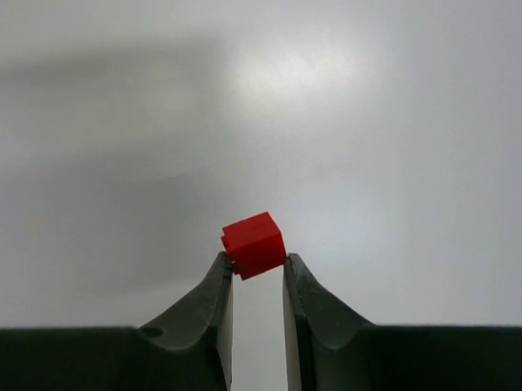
Tell me the width of the red brick at (x=253, y=242) in the real world.
Answer: 2.0 cm
